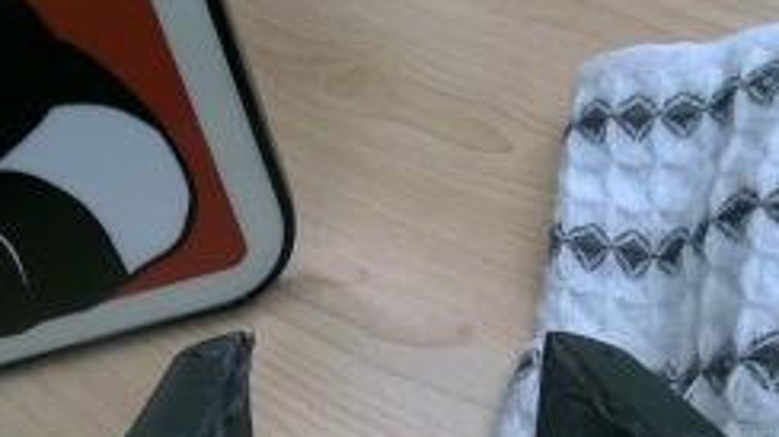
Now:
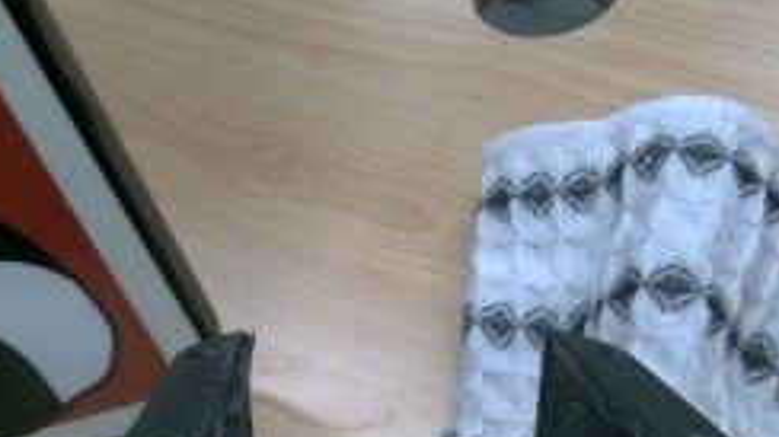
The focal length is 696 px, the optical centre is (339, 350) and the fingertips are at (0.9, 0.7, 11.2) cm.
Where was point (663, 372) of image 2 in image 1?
out of view
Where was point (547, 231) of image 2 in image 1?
[643, 154]
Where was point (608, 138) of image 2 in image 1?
[716, 62]
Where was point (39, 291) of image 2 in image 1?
[122, 142]
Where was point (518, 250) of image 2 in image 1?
[612, 172]
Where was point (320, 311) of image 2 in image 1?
[391, 225]
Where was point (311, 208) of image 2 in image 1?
[382, 124]
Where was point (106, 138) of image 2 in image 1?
out of view
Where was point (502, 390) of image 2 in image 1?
[589, 311]
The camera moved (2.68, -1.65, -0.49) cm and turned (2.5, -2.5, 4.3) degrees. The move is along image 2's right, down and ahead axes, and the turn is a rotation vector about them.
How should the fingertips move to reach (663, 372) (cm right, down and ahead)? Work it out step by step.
In image 1: out of view, so can't triangulate
Depth ≈ 13.0 cm
Right of the camera = (x - centre x) · depth / focal length = (663 - 339) · 13.0 / 696 = 6.1 cm
Down from the camera = (y - centre y) · depth / focal length = (372 - 350) · 13.0 / 696 = 0.4 cm
Offset = (right, down, depth) - fingertips = (6.1, 0.4, 13.0) - (0.9, 0.7, 11.2) = (5.2, -0.3, 1.8) cm
If I closed now, would that point be between the fingertips? no
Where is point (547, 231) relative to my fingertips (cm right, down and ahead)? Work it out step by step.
In image 1: (643, 154)
Lens distortion: small
Without the rotation = (643, 154) rotated by (-2.5, 2.5, -4.3) degrees = (661, 159)
Parallax in x = 661 - 547 = 114 px
Pixels from centre = 661 - 339 = 322 px
Depth = (focal length · move right - pixels from centre · move ahead) / parallax = (696 · 2.68 - 322 · (-0.49)) / 114 = (1865.28 - (-157.78)) / 114 = 2023.06 / 114 = 17.7 cm
Right of the camera = (x - centre x) · depth / focal length = (547 - 339) · 17.7 / 696 = 5.3 cm
Down from the camera = (y - centre y) · depth / focal length = (231 - 350) · 17.7 / 696 = -3.0 cm
Offset = (right, down, depth) - fingertips = (5.3, -3.0, 17.7) - (0.9, 0.7, 11.2) = (4.4, -3.7, 6.5) cm
If I closed now, would that point be between the fingertips? no
